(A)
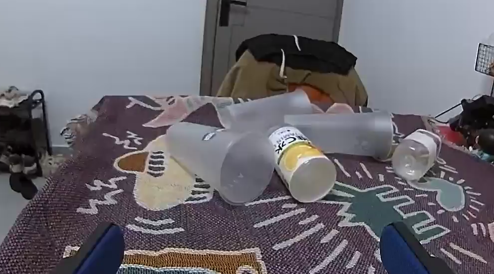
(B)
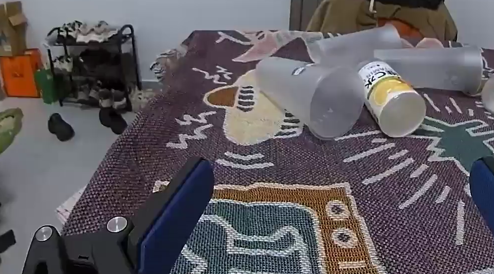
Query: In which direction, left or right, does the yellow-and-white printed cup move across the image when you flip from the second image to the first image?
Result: left
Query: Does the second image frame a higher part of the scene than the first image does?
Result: no
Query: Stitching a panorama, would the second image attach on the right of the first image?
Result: no
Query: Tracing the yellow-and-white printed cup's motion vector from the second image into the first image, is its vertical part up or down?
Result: down
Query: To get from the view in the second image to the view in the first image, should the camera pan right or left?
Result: right
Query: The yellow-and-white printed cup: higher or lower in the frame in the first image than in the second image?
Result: lower
